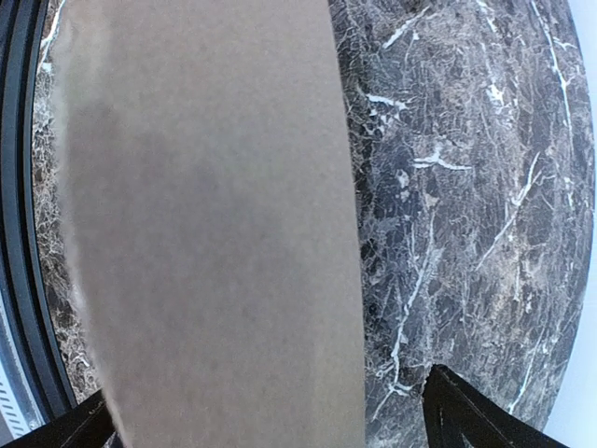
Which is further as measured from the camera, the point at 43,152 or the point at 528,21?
the point at 528,21

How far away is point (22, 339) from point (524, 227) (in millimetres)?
555

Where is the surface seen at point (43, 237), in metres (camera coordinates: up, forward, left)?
(-0.011, 0.222, 0.215)

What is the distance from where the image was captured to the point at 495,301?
0.31 m

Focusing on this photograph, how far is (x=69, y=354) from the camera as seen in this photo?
0.774ft

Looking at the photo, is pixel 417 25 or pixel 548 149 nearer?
pixel 417 25

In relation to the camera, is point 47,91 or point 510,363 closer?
point 47,91

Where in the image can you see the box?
(206,234)

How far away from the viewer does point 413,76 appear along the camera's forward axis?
26.1 centimetres

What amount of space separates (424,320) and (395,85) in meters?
0.23

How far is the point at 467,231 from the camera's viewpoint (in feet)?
0.95

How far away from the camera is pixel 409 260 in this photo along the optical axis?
11.04 inches

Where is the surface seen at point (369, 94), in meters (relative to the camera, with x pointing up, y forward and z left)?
(0.113, 0.256, -0.069)

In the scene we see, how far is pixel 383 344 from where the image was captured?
0.29 metres

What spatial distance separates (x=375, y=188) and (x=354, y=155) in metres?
0.03

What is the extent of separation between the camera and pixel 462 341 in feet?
1.00

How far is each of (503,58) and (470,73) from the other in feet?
0.22

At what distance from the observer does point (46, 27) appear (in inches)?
7.77
